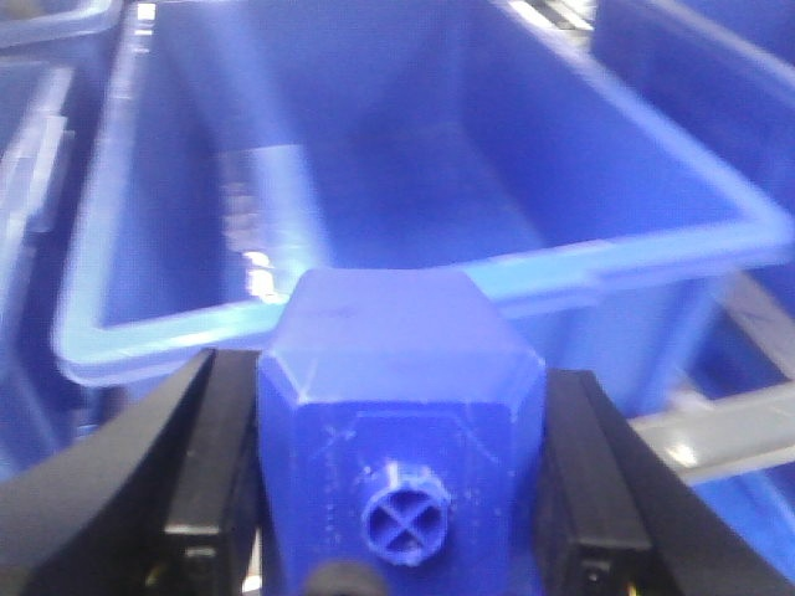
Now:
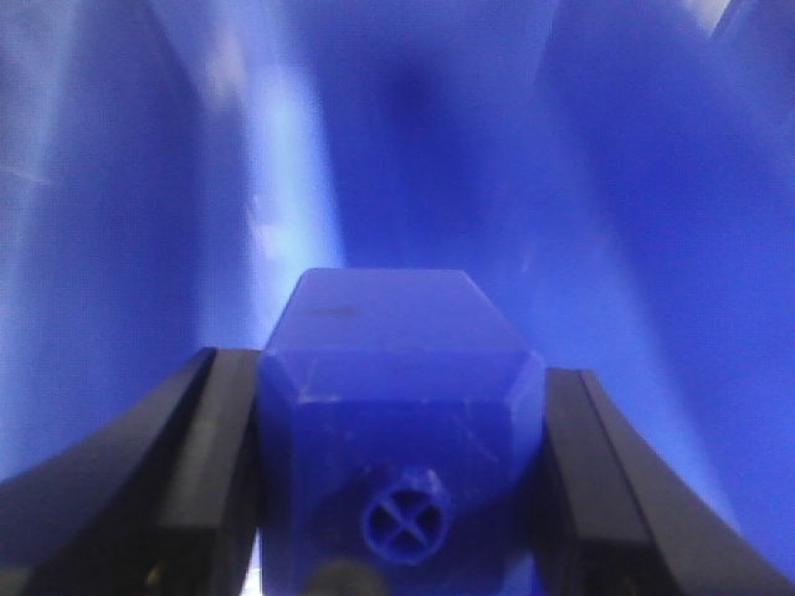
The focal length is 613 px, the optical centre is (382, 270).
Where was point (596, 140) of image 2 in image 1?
[495, 155]
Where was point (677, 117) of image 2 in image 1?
[526, 108]
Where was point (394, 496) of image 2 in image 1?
moved
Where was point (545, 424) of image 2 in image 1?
on the gripper
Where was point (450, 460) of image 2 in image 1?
moved
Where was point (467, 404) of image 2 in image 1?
moved
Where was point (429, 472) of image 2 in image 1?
moved
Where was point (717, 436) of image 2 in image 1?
hidden
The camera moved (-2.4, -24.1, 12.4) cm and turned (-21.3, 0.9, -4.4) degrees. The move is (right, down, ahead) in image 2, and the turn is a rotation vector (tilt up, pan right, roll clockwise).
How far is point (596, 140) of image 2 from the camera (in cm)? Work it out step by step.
In image 1: (495, 155)
Lens distortion: small
Corrected for the turn = (495, 155) rotated by (21.3, -0.9, 4.4) degrees = (521, -100)
Disparity in y = -100 - 140 = -240 px
Pixels from centre = -100 - 270 = -370 px
Depth = (focal length × move down - pixels from centre × move ahead) / disparity = (613 × (-24.1) - (-370) × 12.4) / (-240) = (-14773.3 - (-4588)) / (-240) = -10185.3 / (-240) = 42.4 cm
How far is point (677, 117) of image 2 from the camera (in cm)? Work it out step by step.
In image 1: (526, 108)
Lens distortion: small
Corrected for the turn = (526, 108) rotated by (21.3, -0.9, 4.4) degrees = (566, -161)
Disparity in y = -161 - 117 = -278 px
Pixels from centre = -161 - 270 = -431 px
Depth = (focal length × move down - pixels from centre × move ahead) / disparity = (613 × (-24.1) - (-431) × 12.4) / (-278) = (-14773.3 - (-5344.4)) / (-278) = -9428.9 / (-278) = 33.9 cm
